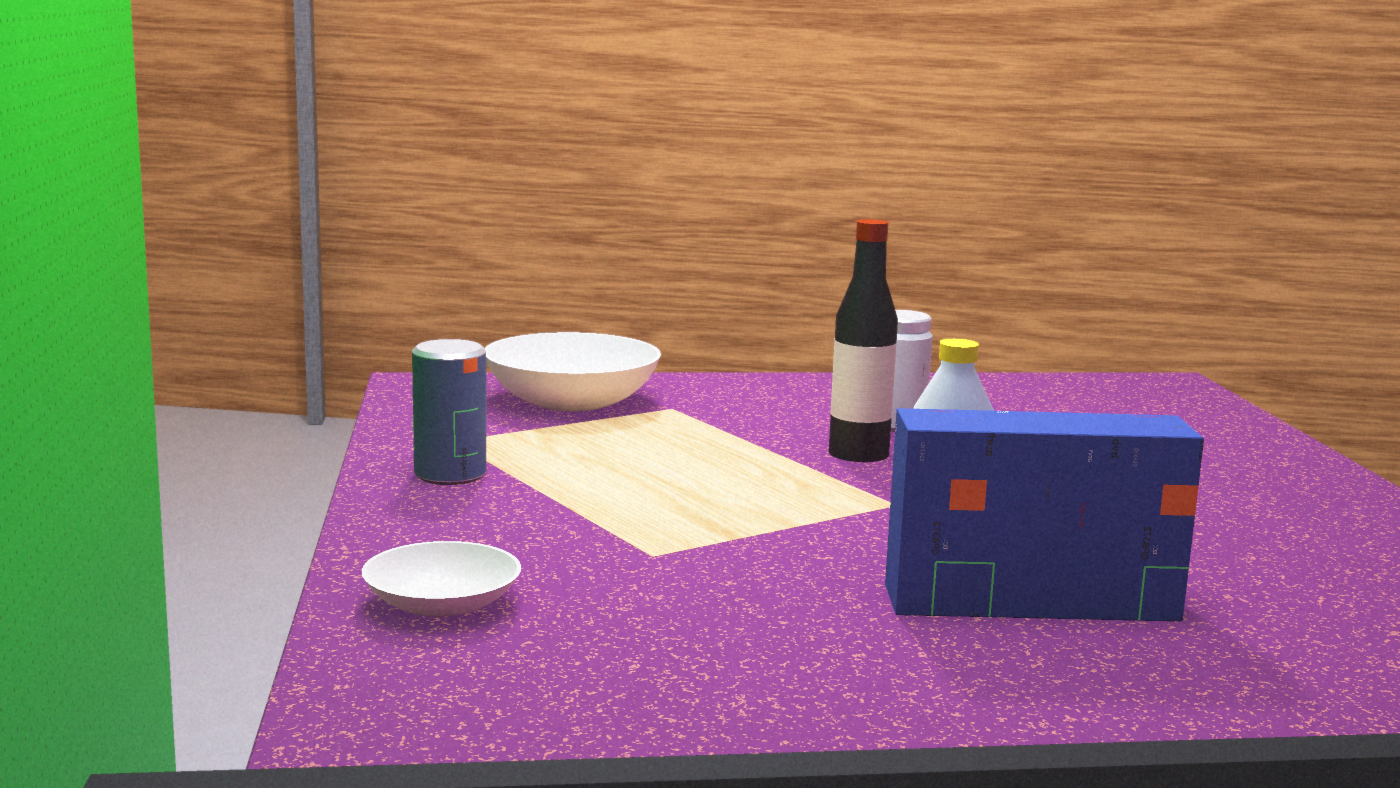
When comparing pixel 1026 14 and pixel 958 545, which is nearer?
pixel 958 545

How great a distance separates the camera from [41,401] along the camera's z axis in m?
1.352

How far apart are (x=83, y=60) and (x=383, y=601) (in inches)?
26.73

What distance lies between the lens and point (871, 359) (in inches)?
59.04

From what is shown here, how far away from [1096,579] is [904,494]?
15.8 centimetres

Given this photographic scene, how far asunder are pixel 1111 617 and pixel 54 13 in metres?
1.039

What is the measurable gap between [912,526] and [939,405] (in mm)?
123

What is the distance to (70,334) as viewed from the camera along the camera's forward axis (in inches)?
56.85

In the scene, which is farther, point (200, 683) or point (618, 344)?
point (200, 683)

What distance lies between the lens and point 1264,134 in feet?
13.522

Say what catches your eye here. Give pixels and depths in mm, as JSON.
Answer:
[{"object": "box", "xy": [1041, 514], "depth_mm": 1138}, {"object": "bottle", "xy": [864, 354], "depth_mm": 1498}]

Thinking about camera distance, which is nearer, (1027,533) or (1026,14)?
(1027,533)

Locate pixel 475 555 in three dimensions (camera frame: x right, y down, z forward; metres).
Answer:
(-0.171, 0.123, 1.193)

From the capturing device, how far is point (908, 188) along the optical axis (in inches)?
168.70

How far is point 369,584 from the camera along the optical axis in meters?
1.113

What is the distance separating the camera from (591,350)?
5.851ft

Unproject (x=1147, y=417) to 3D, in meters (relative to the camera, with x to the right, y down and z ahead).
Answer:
(0.335, 0.018, 1.174)

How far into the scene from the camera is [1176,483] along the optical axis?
3.719 ft
